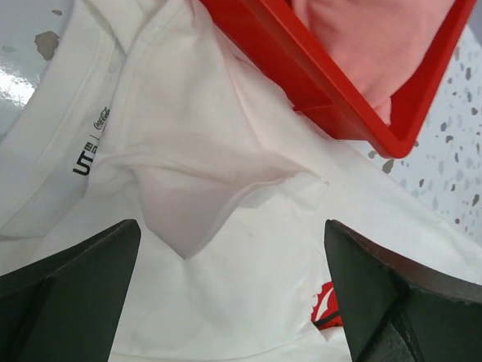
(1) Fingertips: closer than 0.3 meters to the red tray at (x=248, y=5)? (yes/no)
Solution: Yes.
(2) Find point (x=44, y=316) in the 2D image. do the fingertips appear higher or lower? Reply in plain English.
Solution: The fingertips are higher in the 2D image.
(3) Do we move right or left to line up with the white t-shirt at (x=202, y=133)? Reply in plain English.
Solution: To grasp the white t-shirt at (x=202, y=133), the jaws have to slide left.
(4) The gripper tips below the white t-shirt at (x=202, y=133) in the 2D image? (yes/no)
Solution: Yes.
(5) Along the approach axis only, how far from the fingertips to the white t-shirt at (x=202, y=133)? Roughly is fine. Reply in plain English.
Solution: Along where the gripper points, the separation between its tips and the white t-shirt at (x=202, y=133) is 0.10 meters.
